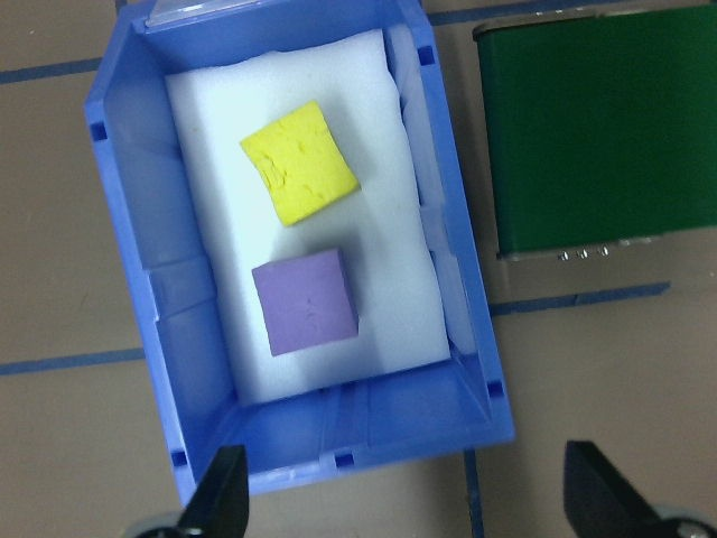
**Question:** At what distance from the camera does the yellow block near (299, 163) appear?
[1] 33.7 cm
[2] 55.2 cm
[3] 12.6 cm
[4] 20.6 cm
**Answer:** [1]

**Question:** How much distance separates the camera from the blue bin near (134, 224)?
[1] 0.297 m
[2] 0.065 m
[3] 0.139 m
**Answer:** [1]

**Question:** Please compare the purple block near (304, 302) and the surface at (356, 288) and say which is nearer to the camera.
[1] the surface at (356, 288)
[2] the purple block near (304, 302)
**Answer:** [2]

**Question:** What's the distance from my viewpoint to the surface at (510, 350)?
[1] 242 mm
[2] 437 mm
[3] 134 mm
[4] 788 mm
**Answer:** [2]

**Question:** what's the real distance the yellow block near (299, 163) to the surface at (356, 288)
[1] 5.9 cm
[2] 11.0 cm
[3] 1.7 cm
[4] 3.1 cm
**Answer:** [2]

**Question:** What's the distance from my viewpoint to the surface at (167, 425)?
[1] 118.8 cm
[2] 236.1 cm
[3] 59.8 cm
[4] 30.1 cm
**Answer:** [4]

